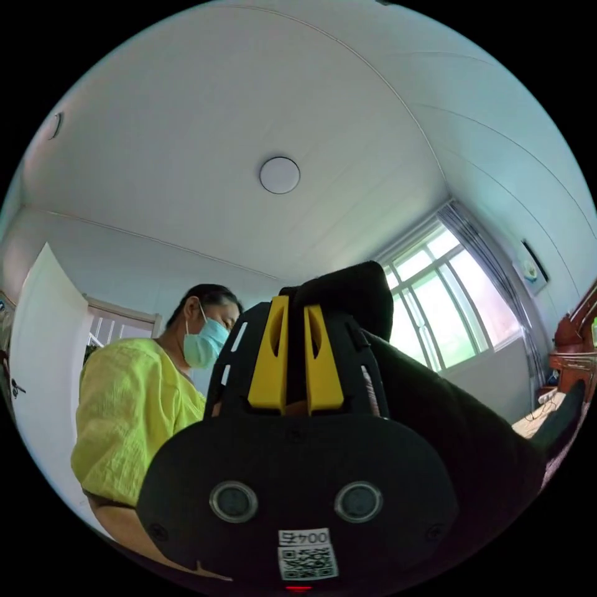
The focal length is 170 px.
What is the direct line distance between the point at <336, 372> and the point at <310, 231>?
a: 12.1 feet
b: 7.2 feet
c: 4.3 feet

b

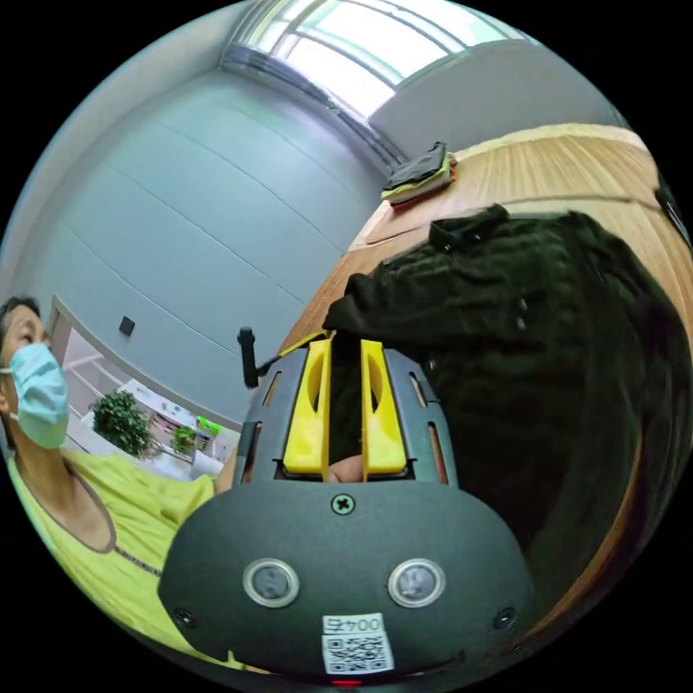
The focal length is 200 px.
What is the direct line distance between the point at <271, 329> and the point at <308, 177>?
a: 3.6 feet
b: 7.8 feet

a

